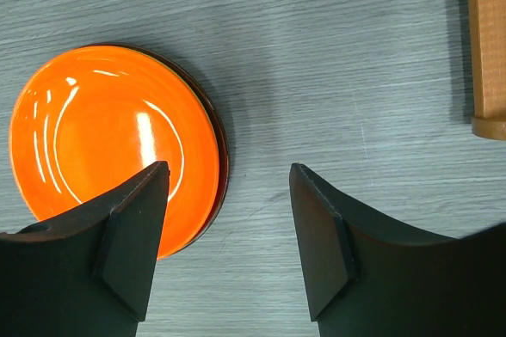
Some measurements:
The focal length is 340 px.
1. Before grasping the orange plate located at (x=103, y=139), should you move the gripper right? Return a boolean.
false
